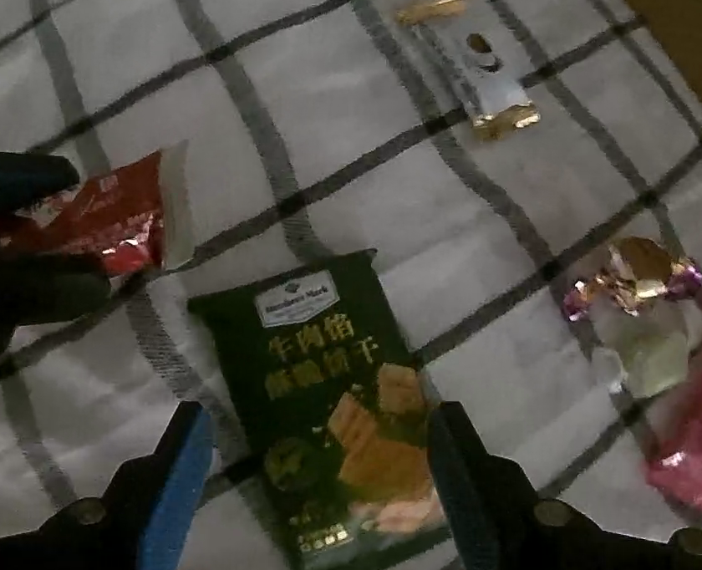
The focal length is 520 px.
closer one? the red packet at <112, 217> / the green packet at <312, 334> Should be the red packet.
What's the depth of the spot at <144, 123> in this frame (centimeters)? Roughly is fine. Somewhere near 15 centimeters.
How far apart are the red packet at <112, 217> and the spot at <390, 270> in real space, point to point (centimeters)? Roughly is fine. Straight line: 8 centimeters.
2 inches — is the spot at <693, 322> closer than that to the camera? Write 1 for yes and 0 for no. 0
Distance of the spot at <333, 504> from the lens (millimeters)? Estimated at 121 millimeters.
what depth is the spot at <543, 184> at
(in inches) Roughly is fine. 6 inches or so.
